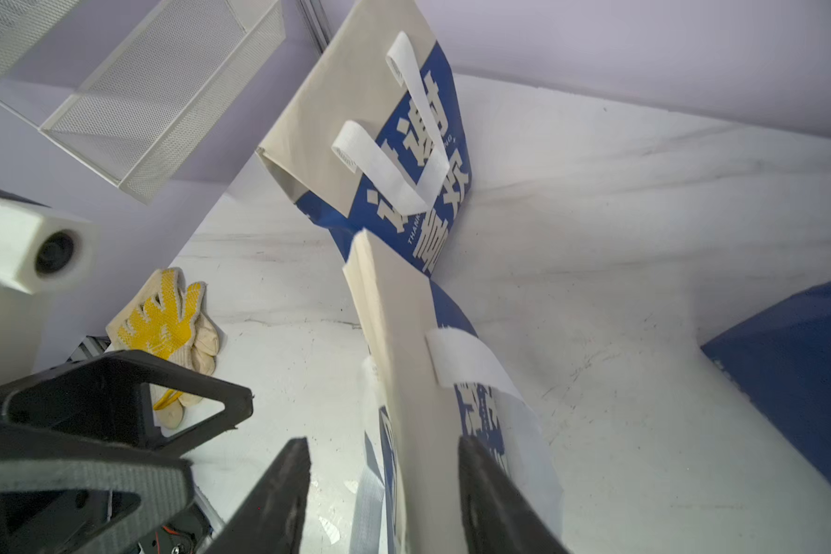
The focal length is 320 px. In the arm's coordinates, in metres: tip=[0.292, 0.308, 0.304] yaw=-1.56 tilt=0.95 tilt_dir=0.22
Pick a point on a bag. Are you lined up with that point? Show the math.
Bag: pixel (349, 153)
Spot straight below the gripper: (455, 445)
Offset right in the picture: about -0.046 m
Offset up in the picture: about 0.194 m
Picture right, in the arm's axes = (cos(yaw), sin(yaw)) = (cos(-1.56), sin(-1.56)) = (0.011, -1.000)
Picture up, in the arm's axes = (-sin(yaw), cos(yaw)) = (1.000, 0.011)
Move = offset right * picture right + offset up * picture up = -0.046 * (0.011, -1.000) + 0.194 * (1.000, 0.011) = (0.193, 0.048) m
Goal = tip + move = (0.292, 0.308) + (0.193, 0.048) = (0.485, 0.356) m
Length of the move = sqrt(0.193^2 + 0.048^2) = 0.199 m
Lined up (within 0.02 m)? 0.199 >= 0.02, so no
